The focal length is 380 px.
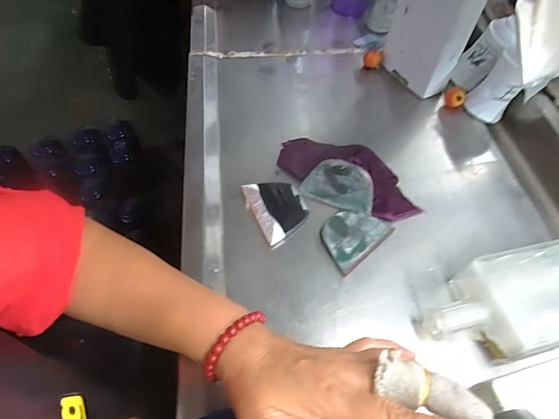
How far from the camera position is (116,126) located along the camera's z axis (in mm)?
1148

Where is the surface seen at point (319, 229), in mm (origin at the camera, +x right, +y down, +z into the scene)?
(46, 22, 425)

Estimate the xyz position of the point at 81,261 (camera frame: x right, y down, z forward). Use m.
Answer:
(-0.162, 0.043, 0.305)

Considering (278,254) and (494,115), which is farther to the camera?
(494,115)

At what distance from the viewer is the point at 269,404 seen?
8.91 inches

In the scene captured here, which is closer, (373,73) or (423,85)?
(423,85)

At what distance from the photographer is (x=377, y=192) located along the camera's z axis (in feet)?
1.473

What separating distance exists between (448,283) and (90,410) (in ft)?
1.139

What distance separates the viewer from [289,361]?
0.813 feet

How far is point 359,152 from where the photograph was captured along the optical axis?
470 millimetres

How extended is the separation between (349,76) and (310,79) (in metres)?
0.063

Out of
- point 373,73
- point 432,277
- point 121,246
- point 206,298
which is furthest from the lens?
point 373,73

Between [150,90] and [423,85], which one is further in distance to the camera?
[150,90]

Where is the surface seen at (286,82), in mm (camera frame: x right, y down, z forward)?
(12, -205, 607)

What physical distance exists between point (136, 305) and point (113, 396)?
0.076 meters

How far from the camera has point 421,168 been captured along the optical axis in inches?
19.38

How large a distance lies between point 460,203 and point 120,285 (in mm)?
395

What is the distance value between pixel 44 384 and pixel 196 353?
9.5 cm

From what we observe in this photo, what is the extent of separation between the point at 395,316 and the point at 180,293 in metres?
0.216

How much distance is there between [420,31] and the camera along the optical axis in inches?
20.71

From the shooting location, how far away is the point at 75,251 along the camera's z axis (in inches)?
12.06

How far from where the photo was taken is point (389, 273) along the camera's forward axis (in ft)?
1.333

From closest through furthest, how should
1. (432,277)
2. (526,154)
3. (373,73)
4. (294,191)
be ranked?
(432,277) → (294,191) → (526,154) → (373,73)
